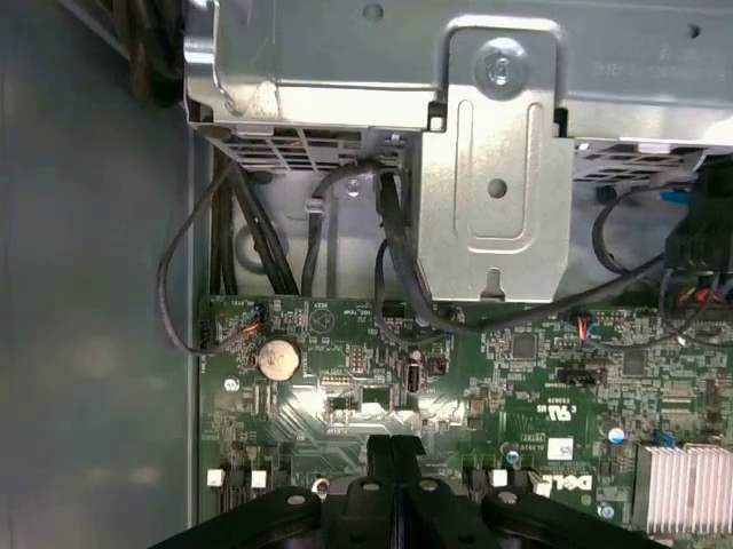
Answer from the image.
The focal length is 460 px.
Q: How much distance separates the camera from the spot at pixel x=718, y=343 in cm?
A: 23.4 centimetres
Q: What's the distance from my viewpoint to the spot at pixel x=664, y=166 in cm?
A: 18.7 centimetres
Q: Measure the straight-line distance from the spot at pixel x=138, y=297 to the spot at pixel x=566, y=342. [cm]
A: 20.0 centimetres
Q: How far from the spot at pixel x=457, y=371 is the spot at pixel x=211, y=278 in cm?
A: 13.6 centimetres
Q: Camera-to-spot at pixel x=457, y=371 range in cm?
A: 23.2 centimetres
